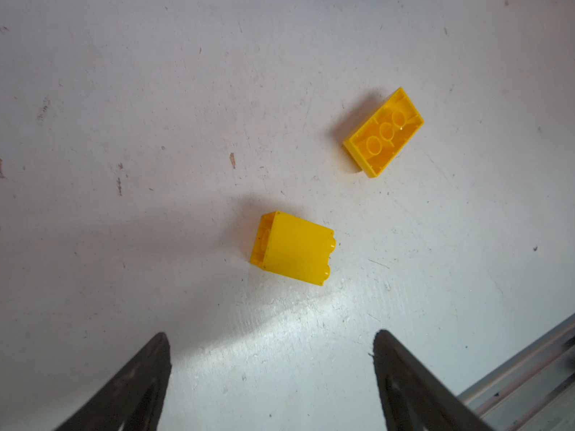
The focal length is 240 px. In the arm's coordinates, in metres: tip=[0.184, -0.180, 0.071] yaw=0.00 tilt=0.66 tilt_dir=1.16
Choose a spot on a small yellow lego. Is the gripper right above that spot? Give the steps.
Small yellow lego: at (294, 245)
Where the gripper would land: (235, 308)
Offset right in the image: about 0.027 m
Offset up in the image: about 0.038 m
Image right, in the arm's axes = (cos(yaw), sin(yaw)) = (cos(0.00), sin(0.00)) = (1.000, 0.000)
Image up, in the arm's axes = (-sin(yaw), cos(yaw)) = (0.000, 1.000)
Move = offset right * image right + offset up * image up = 0.027 * (1.000, 0.000) + 0.038 * (0.000, 1.000) = (0.027, 0.038) m
Goal = tip + move = (0.184, -0.180) + (0.027, 0.038) = (0.211, -0.142) m
Length of the move = sqrt(0.027^2 + 0.038^2) = 0.047 m
Lined up (within 0.02 m)? 0.047 >= 0.02, so no
